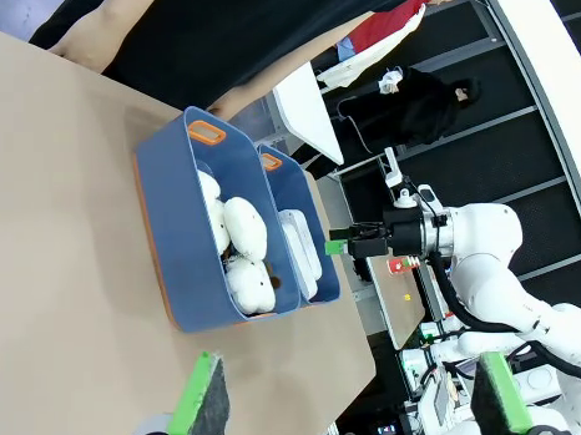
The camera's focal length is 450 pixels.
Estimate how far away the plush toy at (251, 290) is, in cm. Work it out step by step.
Physical span ≈ 8.4 cm
Edges: (240, 255), (259, 312)
Span in pixels = √((259 - 240)² + (312 - 255)²) = 60 px
Depth = focal length × physical span / span in pixels = 450 × 8.4 / 60 = 63.0 cm
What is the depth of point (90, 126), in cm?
47.5
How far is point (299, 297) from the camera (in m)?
0.678
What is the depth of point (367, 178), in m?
5.334
